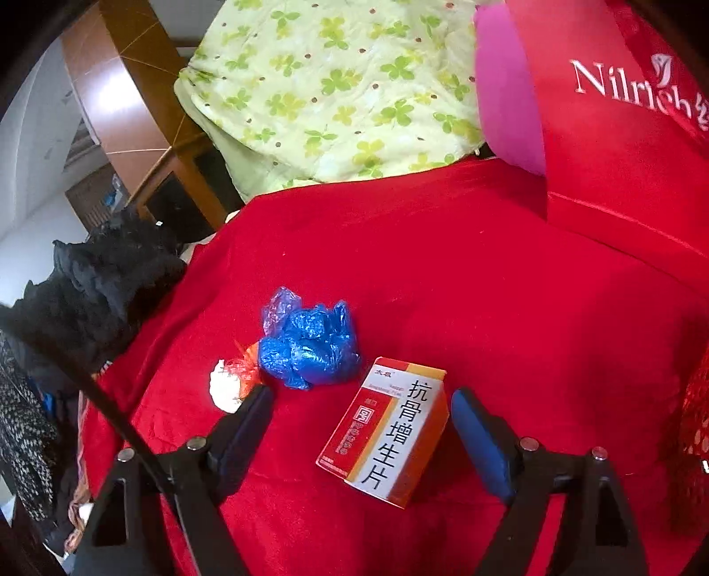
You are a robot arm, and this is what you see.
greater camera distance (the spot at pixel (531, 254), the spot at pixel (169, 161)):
The spot at pixel (169, 161)
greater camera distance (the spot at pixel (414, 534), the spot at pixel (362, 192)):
The spot at pixel (362, 192)
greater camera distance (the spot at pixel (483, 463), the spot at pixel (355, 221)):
The spot at pixel (355, 221)
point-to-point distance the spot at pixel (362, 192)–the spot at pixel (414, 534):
23.3 inches
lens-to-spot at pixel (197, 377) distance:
14.3 inches
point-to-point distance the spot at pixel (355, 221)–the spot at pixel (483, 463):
17.8 inches
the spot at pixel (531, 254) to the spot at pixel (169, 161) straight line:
42.8 inches
